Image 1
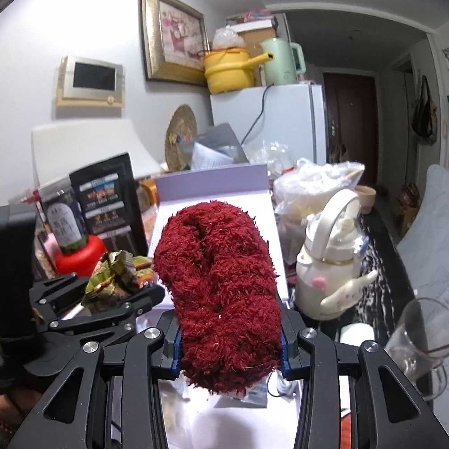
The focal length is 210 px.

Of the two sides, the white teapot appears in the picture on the right.
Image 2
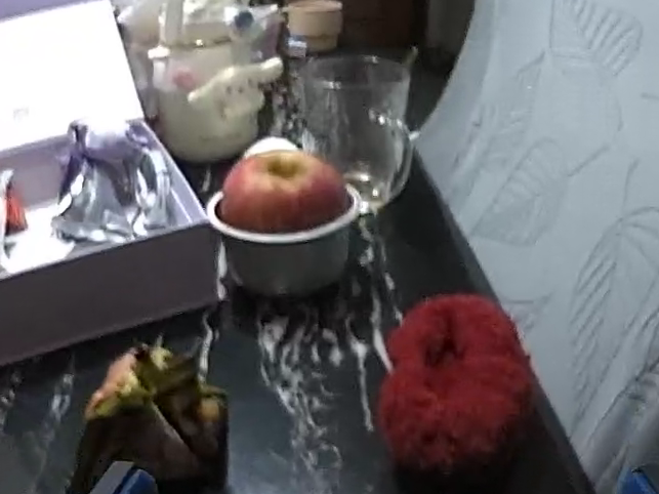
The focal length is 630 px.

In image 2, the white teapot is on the left.
